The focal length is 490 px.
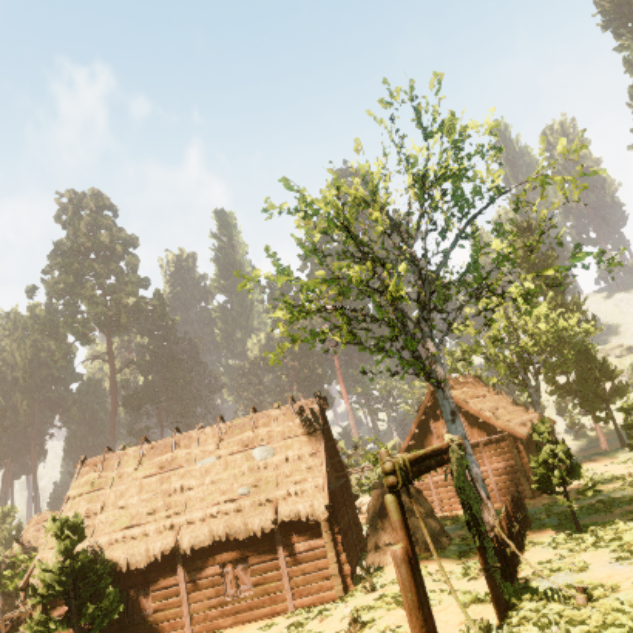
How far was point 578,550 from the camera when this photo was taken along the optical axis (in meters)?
13.4

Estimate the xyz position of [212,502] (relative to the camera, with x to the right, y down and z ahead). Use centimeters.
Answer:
(-428, 769, 2125)

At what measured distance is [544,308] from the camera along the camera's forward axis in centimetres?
3410

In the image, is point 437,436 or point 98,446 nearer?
point 437,436

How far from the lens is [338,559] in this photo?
19.4m

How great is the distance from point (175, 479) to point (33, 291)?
61.3 meters

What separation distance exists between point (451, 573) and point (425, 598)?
27.6 feet

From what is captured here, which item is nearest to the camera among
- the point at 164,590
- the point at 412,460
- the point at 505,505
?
the point at 412,460

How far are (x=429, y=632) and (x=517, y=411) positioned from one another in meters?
29.0

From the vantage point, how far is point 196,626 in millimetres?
19642

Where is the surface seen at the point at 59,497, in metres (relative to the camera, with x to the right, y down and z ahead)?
(-39.56, 27.88, 80.30)

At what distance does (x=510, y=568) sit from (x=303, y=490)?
9.45 metres

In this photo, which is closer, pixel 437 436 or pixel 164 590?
pixel 164 590

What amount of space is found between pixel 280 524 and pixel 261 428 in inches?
204

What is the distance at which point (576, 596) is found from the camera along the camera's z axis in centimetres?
983

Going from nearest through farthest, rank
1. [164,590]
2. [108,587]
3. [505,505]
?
[505,505], [108,587], [164,590]

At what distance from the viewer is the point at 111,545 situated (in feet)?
68.5

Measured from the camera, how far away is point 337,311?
21.0m

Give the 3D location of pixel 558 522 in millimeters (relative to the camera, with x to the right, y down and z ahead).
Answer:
(10372, 8784, 21125)

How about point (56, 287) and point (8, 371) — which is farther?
point (8, 371)

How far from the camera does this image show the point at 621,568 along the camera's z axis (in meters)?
11.1

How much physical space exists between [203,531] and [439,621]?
11.1m

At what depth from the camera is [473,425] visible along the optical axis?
30.8m
